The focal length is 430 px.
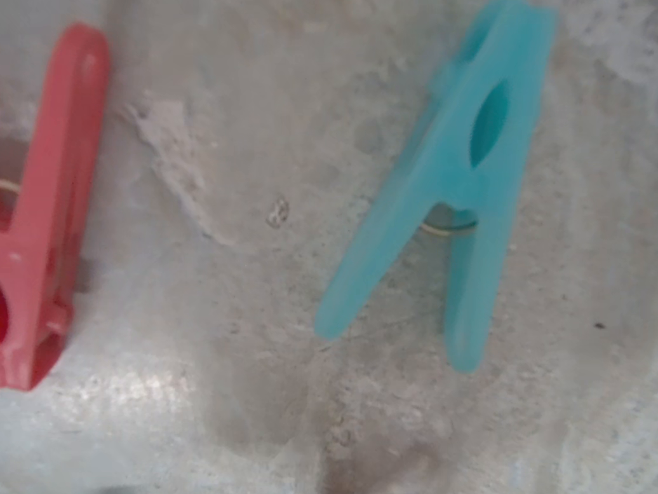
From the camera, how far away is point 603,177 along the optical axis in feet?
0.262

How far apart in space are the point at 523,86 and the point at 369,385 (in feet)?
0.198

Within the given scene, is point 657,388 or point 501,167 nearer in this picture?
point 501,167

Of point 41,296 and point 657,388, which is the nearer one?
point 41,296

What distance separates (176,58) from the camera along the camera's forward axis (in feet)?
0.231

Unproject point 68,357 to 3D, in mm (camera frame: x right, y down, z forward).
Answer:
(-52, 21, 85)

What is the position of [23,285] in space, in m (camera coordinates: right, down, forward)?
(-0.047, 0.006, 0.067)

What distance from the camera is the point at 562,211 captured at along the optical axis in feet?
0.267

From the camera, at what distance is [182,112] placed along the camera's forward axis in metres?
0.073

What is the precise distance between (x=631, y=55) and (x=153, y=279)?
0.092 m

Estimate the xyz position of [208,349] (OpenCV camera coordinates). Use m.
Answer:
(-0.024, 0.020, 0.086)

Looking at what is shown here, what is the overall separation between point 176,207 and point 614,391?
0.101 meters

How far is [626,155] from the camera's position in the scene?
0.258ft

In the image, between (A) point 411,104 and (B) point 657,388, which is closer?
(A) point 411,104

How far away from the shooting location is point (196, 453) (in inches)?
3.70

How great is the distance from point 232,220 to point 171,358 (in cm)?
3.0

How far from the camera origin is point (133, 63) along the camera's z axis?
70 mm

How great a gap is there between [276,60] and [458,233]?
0.040 m

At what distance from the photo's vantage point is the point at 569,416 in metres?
0.096

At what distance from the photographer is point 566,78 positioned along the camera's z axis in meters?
0.074

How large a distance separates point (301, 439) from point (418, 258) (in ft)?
0.152
